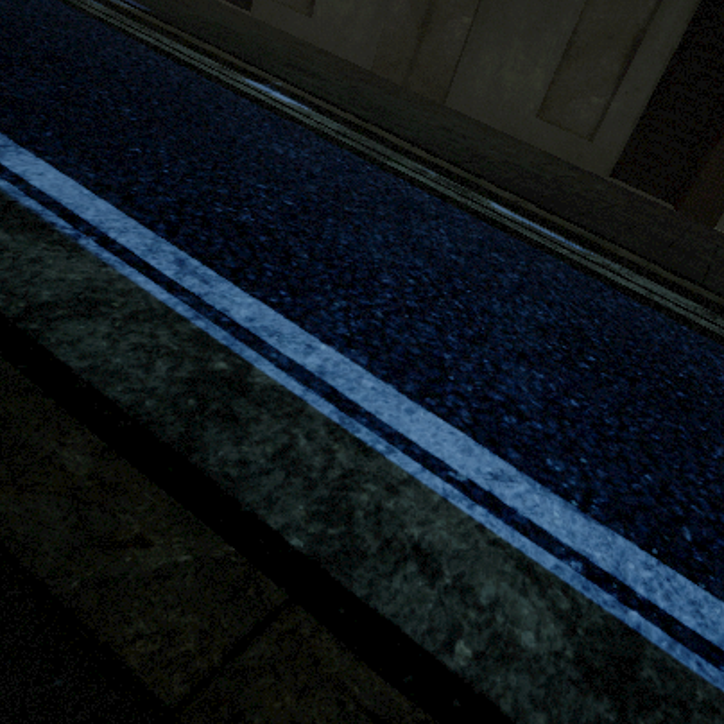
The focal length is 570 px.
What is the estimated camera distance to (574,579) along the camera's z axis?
1339 mm

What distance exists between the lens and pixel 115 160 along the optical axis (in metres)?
2.78

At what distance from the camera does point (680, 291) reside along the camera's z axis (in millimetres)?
4450

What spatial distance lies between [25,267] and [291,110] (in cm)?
398

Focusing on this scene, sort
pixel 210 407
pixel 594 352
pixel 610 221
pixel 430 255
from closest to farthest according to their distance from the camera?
pixel 210 407 < pixel 594 352 < pixel 430 255 < pixel 610 221

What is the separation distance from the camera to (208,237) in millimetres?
2378

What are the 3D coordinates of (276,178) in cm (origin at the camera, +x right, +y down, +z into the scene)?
(-47, -103, 337)

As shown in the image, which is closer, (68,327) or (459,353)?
(68,327)

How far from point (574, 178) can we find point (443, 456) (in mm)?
7190

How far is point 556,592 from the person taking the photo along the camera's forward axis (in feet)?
4.23

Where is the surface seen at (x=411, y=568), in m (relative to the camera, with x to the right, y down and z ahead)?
(0.11, 0.46, 1.24)

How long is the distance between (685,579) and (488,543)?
592 millimetres

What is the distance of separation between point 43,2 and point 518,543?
6.48 meters

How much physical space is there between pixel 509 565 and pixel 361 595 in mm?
385

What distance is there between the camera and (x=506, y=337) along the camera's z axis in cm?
247

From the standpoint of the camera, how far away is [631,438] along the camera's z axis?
2.05m

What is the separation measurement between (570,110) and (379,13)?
3.93 meters

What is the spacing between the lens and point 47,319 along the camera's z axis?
1640 mm

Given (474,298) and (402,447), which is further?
(474,298)

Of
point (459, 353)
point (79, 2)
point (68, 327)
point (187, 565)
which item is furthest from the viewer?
point (79, 2)

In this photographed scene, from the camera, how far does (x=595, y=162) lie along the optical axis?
357 inches

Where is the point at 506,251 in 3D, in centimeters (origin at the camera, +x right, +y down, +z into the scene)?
(93, -70, 366)

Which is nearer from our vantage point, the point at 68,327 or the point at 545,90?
the point at 68,327
